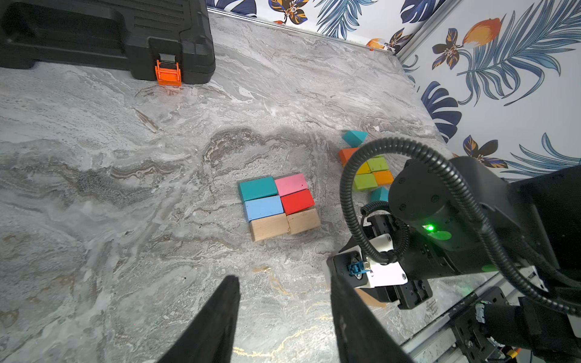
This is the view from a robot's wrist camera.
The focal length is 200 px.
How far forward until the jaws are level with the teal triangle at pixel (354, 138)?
0.384 m.
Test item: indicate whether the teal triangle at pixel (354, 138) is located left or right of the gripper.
Right, judging by the image.
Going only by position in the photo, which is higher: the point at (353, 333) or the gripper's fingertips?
In the photo, the gripper's fingertips appear higher than the point at (353, 333).
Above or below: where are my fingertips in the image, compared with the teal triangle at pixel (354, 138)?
In the image, the fingertips are below the teal triangle at pixel (354, 138).
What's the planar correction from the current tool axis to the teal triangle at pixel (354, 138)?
It's 0.156 m to the right and 0.057 m down.
